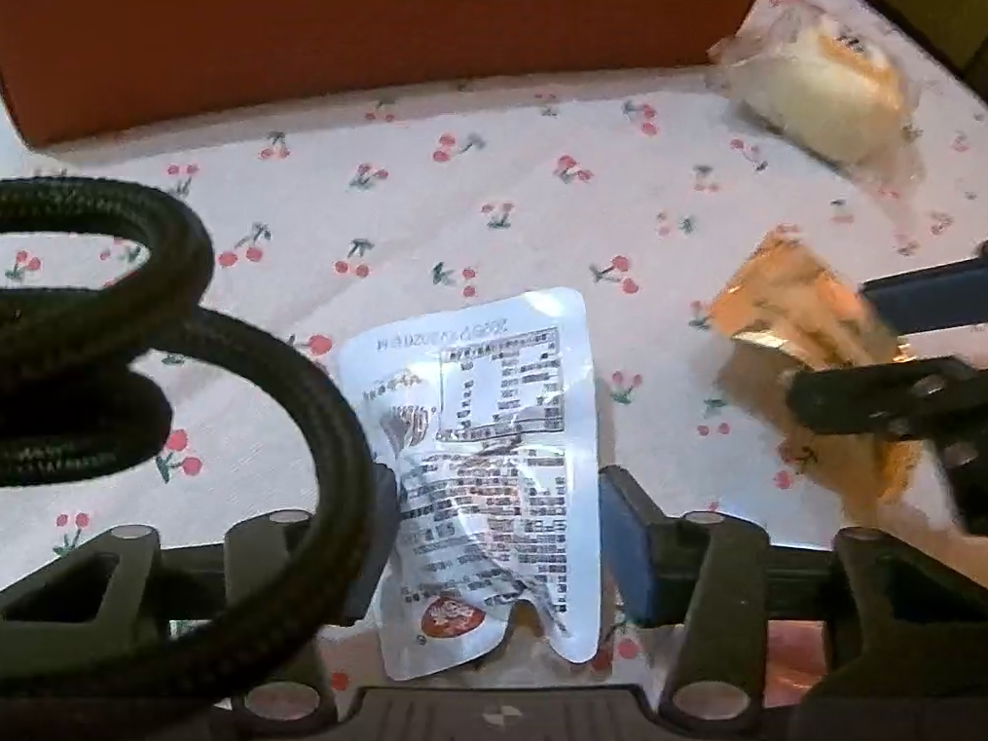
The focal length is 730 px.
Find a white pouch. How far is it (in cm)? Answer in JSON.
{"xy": [484, 461], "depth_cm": 15.9}
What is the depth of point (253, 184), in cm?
21.9
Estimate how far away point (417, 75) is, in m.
0.251
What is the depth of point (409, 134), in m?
0.243
